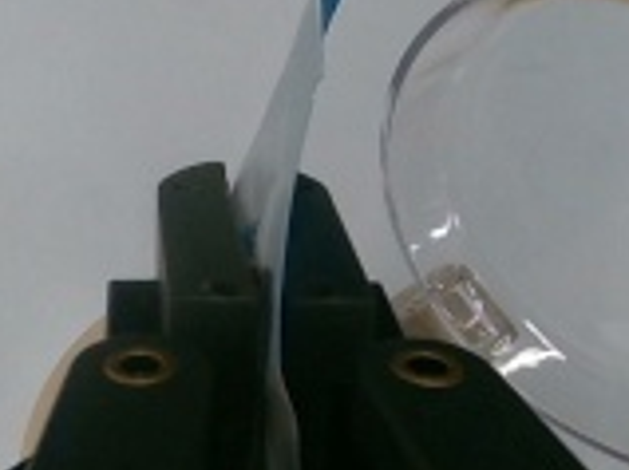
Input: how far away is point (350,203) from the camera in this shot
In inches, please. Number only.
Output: 11.1
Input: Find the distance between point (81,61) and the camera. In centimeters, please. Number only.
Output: 27.0
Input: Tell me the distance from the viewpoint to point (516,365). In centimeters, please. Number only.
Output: 15.5
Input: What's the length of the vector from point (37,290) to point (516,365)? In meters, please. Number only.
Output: 0.146
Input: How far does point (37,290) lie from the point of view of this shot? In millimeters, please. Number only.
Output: 245
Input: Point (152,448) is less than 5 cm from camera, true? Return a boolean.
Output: False
